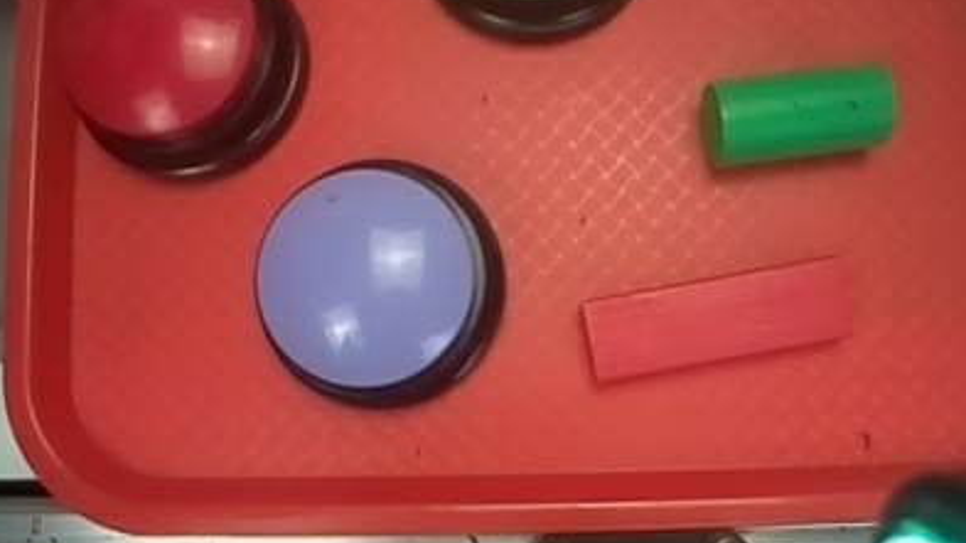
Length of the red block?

3.6 inches

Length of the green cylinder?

2.5 inches

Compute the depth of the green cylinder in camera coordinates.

10.4 inches

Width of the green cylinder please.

1.2 inches

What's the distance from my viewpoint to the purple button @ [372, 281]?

9.9 inches

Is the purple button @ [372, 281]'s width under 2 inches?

Nope

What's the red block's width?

1.2 inches

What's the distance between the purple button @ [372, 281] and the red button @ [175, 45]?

4.0 inches

